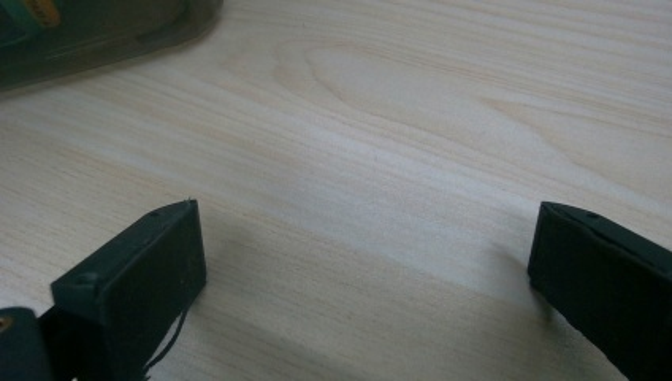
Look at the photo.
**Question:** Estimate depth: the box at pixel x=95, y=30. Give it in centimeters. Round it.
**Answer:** around 14 cm

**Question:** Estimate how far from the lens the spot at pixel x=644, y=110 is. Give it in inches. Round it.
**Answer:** around 5 in

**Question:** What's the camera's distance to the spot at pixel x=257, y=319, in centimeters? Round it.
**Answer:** around 9 cm

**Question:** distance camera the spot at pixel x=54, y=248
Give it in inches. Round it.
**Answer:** around 4 in

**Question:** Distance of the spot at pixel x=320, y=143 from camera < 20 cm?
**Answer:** yes

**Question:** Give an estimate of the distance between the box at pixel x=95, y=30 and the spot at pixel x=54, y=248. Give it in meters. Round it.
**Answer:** around 0.09 m

